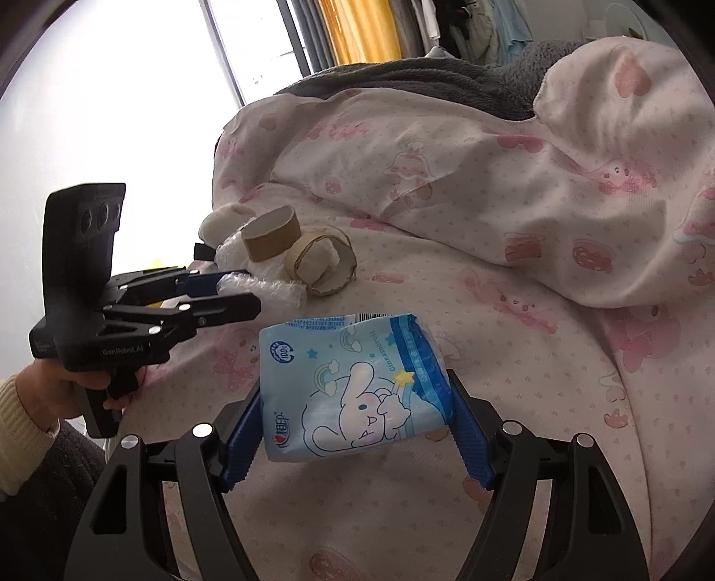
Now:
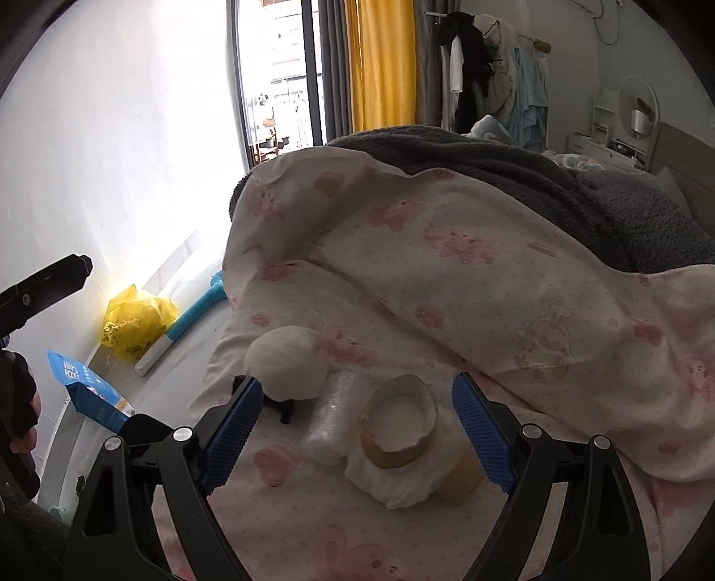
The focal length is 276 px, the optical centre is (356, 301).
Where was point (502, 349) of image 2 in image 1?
[379, 190]
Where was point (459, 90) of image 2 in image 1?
[437, 36]
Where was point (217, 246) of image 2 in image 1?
hidden
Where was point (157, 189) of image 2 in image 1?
[169, 175]
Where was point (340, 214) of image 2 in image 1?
[282, 141]
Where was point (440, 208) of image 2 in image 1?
[343, 114]
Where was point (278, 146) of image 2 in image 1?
hidden
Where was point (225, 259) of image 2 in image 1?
[213, 197]
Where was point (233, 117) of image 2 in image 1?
[232, 100]
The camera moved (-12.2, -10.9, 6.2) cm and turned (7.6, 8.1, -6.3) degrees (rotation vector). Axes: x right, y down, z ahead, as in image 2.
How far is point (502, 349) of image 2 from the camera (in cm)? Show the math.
Same point in image 1: (379, 190)
Lens distortion: too large to triangulate
Estimated depth ≈ 19.7 cm
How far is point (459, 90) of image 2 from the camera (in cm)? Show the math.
Same point in image 1: (437, 36)
Lens distortion: too large to triangulate
Estimated depth ≈ 112.5 cm
